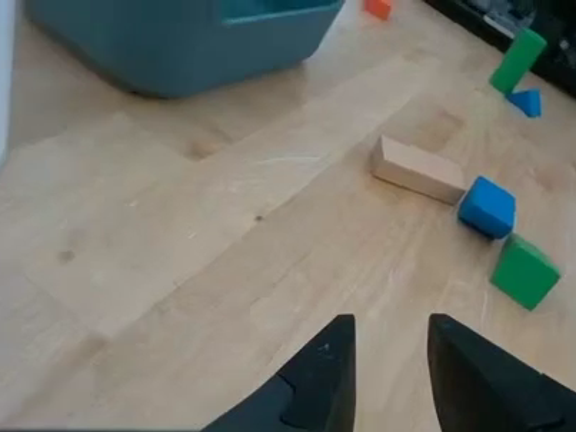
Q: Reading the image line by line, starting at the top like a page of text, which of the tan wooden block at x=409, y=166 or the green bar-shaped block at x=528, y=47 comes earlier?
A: the green bar-shaped block
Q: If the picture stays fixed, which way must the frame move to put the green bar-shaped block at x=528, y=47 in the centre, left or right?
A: right
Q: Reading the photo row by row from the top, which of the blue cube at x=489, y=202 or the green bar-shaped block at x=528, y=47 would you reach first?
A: the green bar-shaped block
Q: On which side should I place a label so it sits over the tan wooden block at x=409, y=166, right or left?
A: right
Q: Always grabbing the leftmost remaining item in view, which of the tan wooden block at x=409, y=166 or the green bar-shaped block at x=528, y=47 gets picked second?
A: the green bar-shaped block
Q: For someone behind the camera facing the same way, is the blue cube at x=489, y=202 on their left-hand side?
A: no
